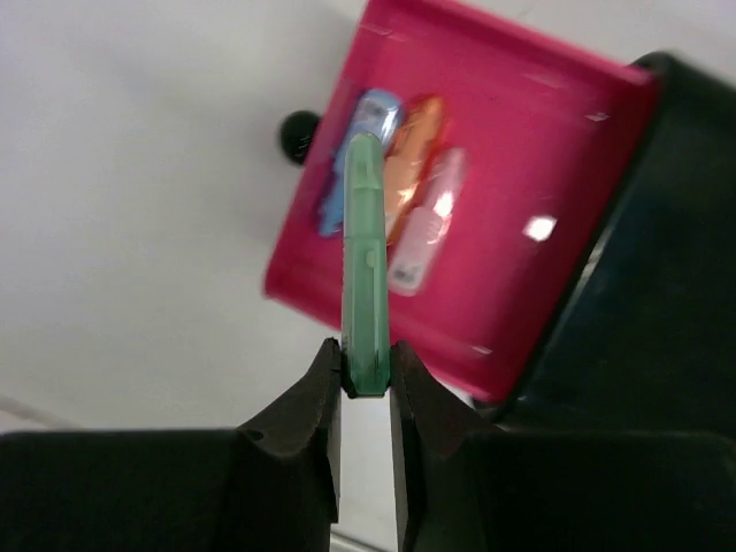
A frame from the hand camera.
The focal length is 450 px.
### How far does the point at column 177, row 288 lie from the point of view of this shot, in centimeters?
37.7 cm

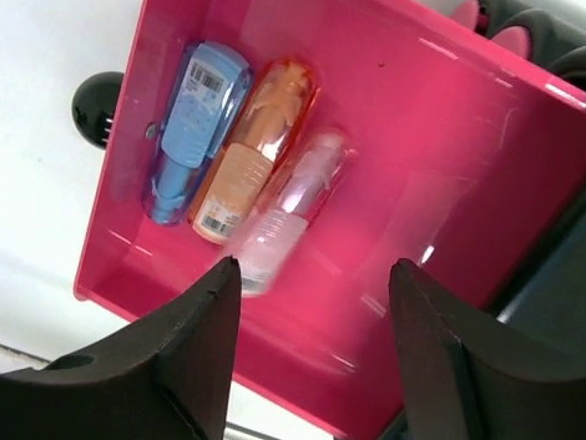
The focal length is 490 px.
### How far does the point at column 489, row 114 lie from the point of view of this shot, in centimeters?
16.4 cm

